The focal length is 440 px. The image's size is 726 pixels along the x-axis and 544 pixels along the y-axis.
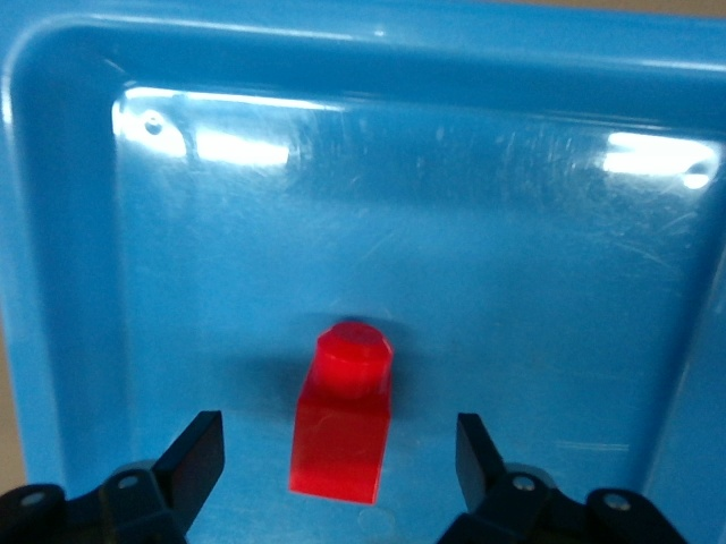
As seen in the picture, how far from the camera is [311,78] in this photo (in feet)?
0.428

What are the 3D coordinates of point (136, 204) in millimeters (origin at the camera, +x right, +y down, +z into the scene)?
(-81, -26, 154)

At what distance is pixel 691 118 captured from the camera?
0.131 meters

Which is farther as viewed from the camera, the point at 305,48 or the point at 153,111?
the point at 153,111

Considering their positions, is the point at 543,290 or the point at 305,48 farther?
the point at 543,290

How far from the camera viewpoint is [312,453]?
146 mm

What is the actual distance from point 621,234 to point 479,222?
4.9cm

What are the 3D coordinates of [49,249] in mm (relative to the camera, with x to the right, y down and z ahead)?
(-101, -9, 139)

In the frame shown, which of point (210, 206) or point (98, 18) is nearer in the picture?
point (98, 18)

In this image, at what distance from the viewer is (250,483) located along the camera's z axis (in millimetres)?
187

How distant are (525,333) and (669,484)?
85 mm

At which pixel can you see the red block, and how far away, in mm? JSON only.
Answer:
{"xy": [339, 432], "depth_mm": 143}

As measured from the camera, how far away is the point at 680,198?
14.5cm

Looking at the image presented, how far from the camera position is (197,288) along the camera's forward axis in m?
0.162

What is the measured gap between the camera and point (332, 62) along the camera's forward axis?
120 mm

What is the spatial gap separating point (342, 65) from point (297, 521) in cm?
18.2

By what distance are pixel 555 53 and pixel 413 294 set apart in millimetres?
85

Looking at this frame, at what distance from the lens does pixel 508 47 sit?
4.26 inches
